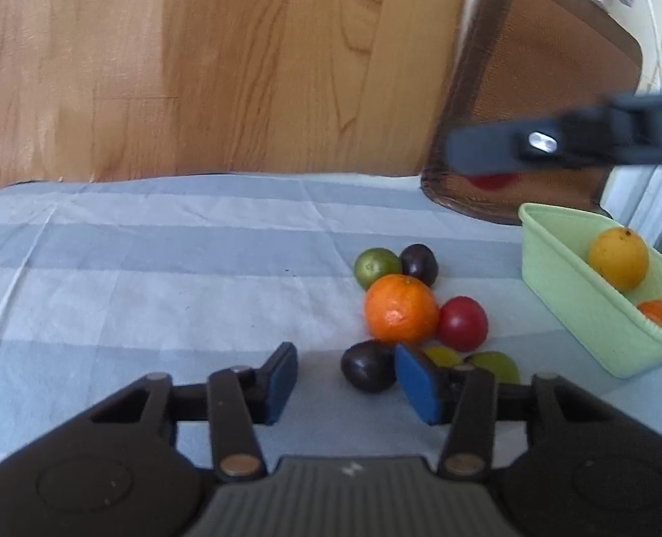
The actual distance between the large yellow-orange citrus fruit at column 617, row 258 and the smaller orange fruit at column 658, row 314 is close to 6.4 cm.
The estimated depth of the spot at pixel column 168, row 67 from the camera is 28.6 cm.
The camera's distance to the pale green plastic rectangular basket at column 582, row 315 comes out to 21.1 cm.
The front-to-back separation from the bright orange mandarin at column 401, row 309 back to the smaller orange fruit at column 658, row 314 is 4.0 cm.
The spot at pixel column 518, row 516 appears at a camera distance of 4.4 cm.
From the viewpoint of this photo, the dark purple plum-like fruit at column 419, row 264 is 22.6 cm away.
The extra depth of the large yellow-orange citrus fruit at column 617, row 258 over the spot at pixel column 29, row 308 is 10.2 cm.
